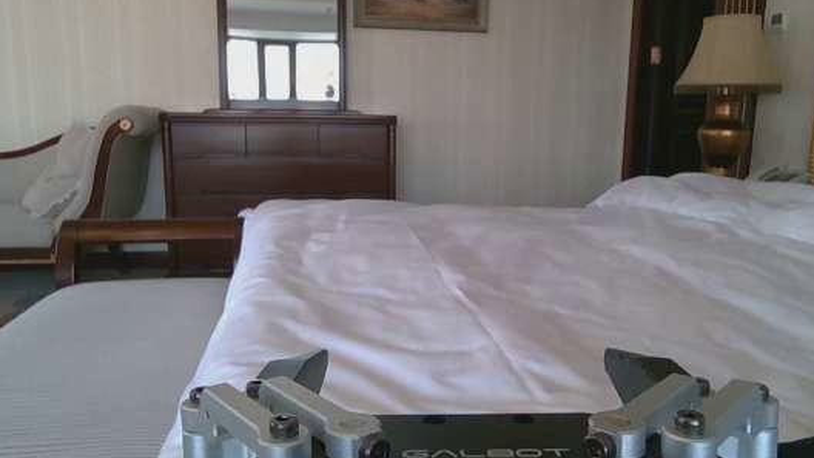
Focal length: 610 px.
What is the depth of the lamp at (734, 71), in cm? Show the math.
Actual size ≈ 58.6 cm
Endpoints: (700, 148), (759, 16)
Size in pixels = √((759 - 700)² + (148 - 16)²) = 145 px
Distance = focal length × actual size / size in pixels = 610 × 58.6 / 145 = 246.5 cm
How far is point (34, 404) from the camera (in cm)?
86.1
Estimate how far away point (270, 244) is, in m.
1.19
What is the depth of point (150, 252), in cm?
332.1
